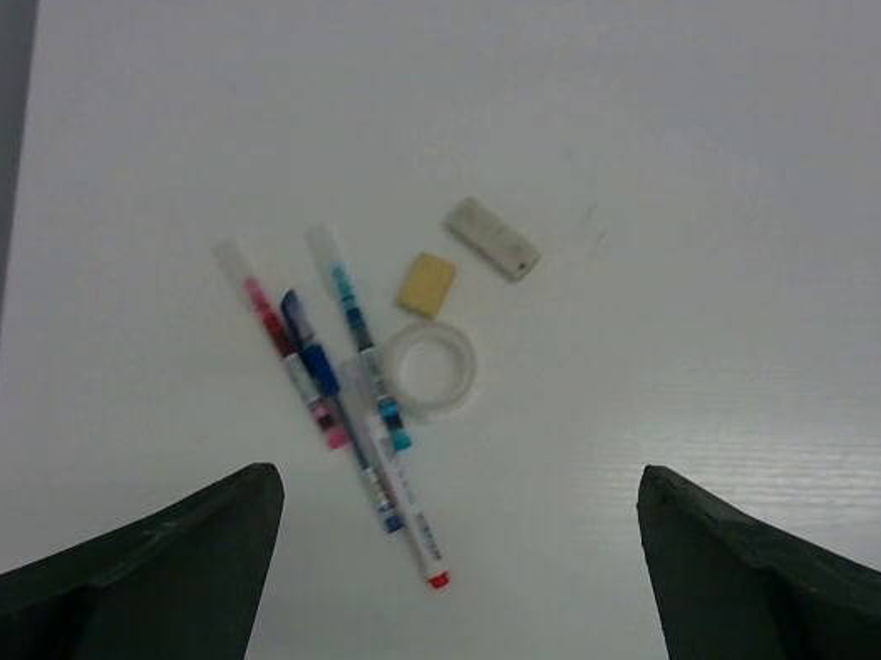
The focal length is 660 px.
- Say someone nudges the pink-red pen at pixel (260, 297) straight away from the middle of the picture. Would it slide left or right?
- Left.
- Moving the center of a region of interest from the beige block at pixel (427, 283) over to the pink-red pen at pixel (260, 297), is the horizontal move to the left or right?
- Left.
